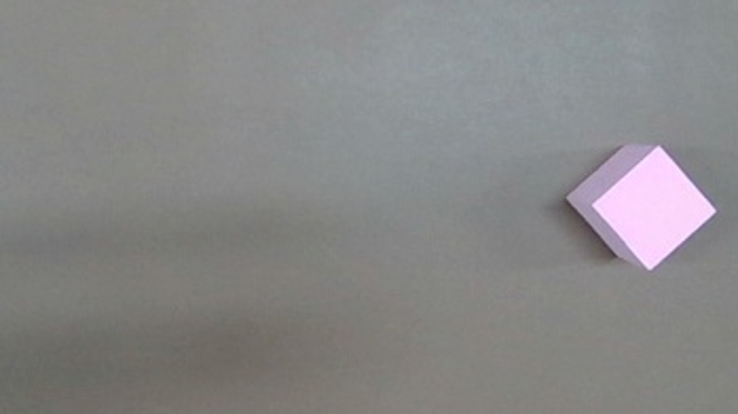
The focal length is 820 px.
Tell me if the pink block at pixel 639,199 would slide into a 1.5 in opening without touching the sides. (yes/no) No.
